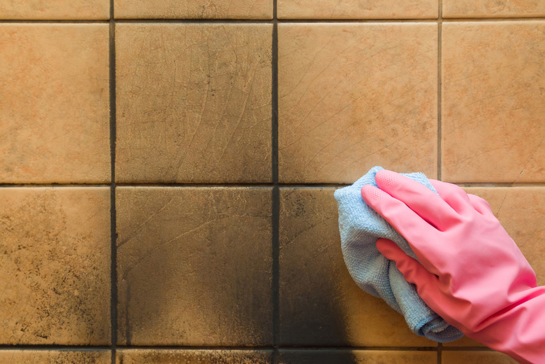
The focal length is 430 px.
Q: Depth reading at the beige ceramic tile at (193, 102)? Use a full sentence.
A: In this image, the depth of the beige ceramic tile at (193, 102) is roughly 421 mm.
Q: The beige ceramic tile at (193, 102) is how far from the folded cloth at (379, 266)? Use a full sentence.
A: Measured point to point, the folded cloth at (379, 266) and the beige ceramic tile at (193, 102) are 234 mm apart.
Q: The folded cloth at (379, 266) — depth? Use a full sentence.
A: The image puts the folded cloth at (379, 266) at a depth of 387 mm.
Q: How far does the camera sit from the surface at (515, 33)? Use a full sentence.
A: The surface at (515, 33) appears at a camera distance of 415 mm.
